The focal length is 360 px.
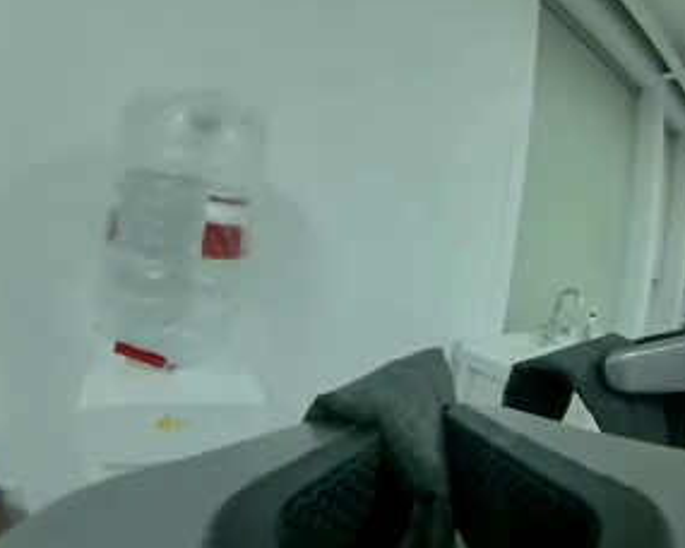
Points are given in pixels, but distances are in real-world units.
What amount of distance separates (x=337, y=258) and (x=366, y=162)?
0.28 m

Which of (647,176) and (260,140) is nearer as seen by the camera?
(260,140)

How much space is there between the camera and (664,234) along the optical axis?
258.9cm

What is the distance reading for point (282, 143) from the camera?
2.893ft

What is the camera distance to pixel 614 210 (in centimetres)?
196.4

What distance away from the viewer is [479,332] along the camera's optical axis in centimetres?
127.8

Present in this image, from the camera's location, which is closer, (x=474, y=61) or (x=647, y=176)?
(x=474, y=61)

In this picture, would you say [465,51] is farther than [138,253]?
Yes

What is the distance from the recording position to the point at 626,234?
211.4 cm

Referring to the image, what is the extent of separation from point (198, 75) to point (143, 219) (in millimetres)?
437

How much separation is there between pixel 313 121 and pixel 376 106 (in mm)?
198

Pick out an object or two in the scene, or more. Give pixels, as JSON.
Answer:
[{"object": "dark grey fabric strap", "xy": [390, 397]}]

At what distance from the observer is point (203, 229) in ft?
1.88

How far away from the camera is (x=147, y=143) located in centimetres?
53.0

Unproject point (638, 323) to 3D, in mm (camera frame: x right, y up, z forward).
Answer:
(2120, -427, 2087)

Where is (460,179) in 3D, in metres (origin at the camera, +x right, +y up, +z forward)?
(0.389, 0.319, 1.134)

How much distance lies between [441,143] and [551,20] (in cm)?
130.4

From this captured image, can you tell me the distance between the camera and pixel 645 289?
206.6 cm
